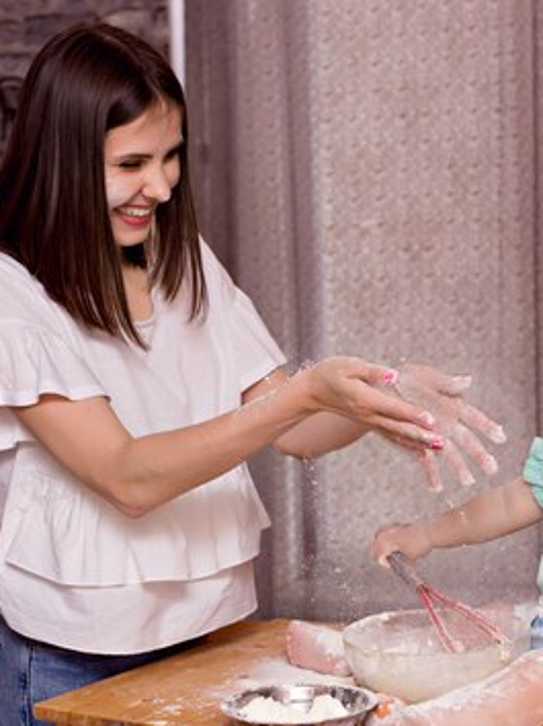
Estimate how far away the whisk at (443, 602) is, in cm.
167.8
